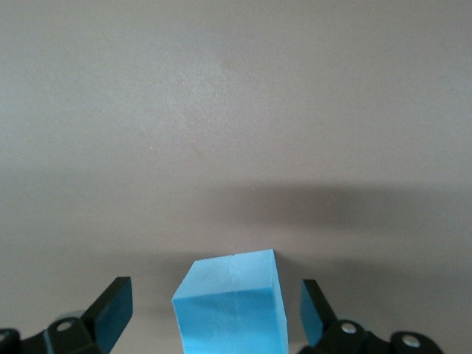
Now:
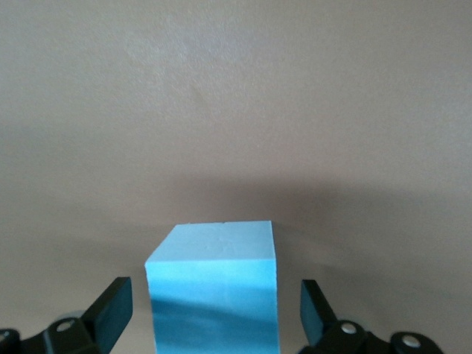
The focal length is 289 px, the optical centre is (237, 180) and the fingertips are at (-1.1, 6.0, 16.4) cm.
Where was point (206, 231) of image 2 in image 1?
[219, 264]
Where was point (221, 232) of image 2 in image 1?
[231, 264]
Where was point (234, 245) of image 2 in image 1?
[240, 276]
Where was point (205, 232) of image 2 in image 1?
[218, 266]
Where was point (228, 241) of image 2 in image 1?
[236, 273]
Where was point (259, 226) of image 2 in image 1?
[262, 255]
